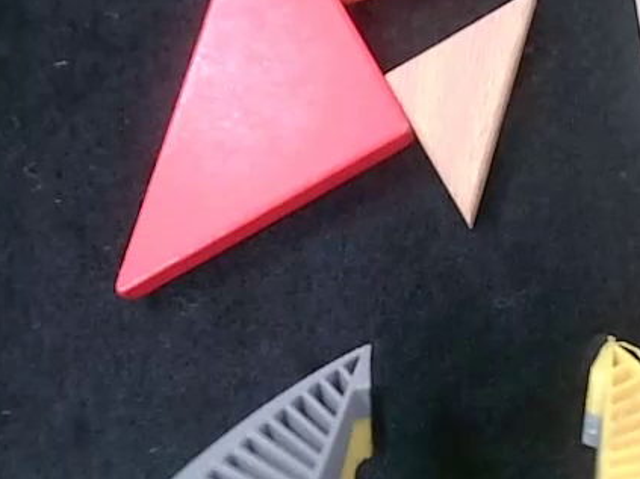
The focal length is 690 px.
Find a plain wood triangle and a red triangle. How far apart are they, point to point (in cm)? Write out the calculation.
Plain wood triangle: pixel (466, 88), depth ≈ 13.9 cm
Red triangle: pixel (254, 112), depth ≈ 13.9 cm
Gap in the image plane ≈ 4.3 cm
Depth gap = 13.9 − 13.9 = 0.0 cm
Straight-line distance = √(gap in the image plane² + depth gap²) = √(4.3² + 0.0²) = 4.3 cm
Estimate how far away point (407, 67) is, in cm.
14.1
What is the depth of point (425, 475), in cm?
13.3
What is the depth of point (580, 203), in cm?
13.5
